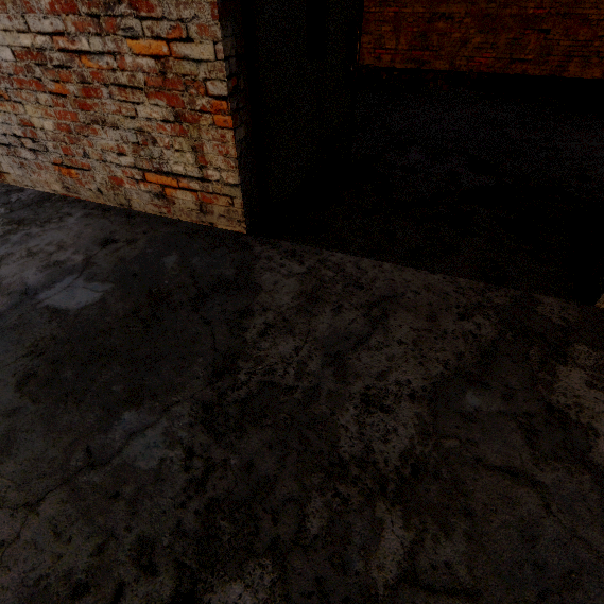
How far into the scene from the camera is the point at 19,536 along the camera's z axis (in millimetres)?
1247

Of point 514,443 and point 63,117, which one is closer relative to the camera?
point 514,443

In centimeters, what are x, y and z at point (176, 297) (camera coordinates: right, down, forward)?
(-79, -3, 216)

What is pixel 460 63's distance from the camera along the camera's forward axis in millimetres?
8359

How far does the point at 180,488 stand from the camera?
1353 millimetres

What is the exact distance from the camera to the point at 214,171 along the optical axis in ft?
7.99

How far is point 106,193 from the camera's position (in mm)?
3003

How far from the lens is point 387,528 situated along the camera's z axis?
1.25 metres

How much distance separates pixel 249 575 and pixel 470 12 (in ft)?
35.9

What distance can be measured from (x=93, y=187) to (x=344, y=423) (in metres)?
2.96

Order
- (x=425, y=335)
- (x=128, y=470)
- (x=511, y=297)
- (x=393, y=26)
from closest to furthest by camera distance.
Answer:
(x=128, y=470) < (x=425, y=335) < (x=511, y=297) < (x=393, y=26)

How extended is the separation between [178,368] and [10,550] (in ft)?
2.73

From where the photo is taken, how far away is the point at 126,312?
6.77 feet

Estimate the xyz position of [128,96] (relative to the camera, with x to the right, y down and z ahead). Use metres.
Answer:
(-1.19, -1.42, 2.29)

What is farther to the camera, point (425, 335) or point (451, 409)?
point (425, 335)

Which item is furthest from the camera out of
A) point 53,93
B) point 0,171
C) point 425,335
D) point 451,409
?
point 0,171

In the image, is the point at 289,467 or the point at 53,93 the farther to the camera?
the point at 53,93

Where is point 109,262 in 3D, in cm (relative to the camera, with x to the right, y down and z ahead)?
(-137, -29, 244)

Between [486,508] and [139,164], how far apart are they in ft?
9.93

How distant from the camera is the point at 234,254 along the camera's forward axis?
2502 millimetres

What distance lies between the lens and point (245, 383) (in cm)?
169

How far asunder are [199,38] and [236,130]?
51 cm

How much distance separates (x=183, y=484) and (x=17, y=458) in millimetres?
716
